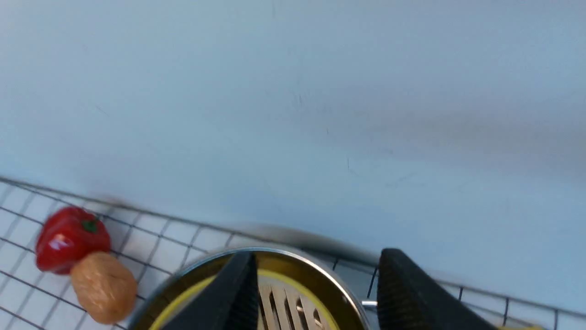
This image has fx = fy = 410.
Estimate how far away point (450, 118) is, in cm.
23.8
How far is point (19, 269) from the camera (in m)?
0.597
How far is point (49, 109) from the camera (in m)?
0.405
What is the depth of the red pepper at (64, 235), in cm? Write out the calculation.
Real size ≈ 6.8 cm
Endpoints: (53, 214), (78, 260)
Apparent size = sqrt((78 - 53)^2 + (260 - 214)^2) = 52 px
Depth = focal length * real size / apparent size = 410 * 6.8 / 52 = 53.6 cm
